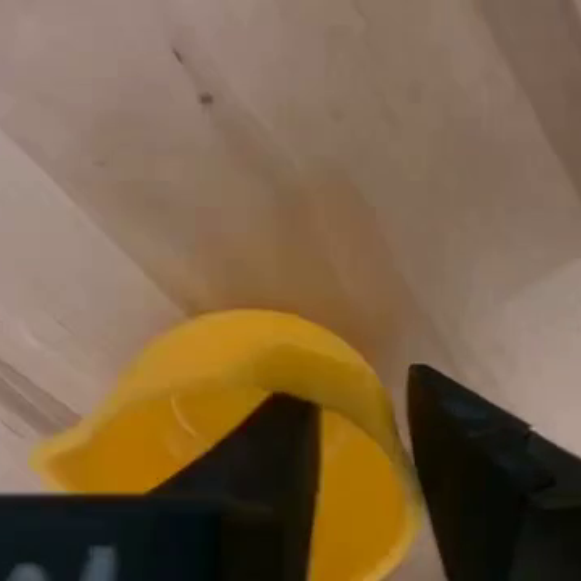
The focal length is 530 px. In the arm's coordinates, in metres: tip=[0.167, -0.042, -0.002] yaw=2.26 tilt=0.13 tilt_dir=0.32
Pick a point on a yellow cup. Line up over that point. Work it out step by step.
Yellow cup: pixel (236, 355)
Spot straight below the gripper: (369, 365)
Error right in the image ~ -0.026 m
Error up in the image ~ 0.010 m
Image right, in the arm's axes = (cos(yaw), sin(yaw)) = (cos(2.26), sin(2.26)) = (-0.636, 0.772)
Image up, in the arm's axes = (-sin(yaw), cos(yaw)) = (-0.772, -0.636)
Move = error right * image right + error up * image up = -0.026 * (-0.636, 0.772) + 0.010 * (-0.772, -0.636) = (0.009, -0.026) m
New position = tip + move = (0.167, -0.042) + (0.009, -0.026) = (0.176, -0.068) m
Distance to move = sqrt(0.009**2 + (-0.026)**2) = 0.028 m
Lined up to begin with (within 0.02 m)? 0.028 >= 0.02, so no
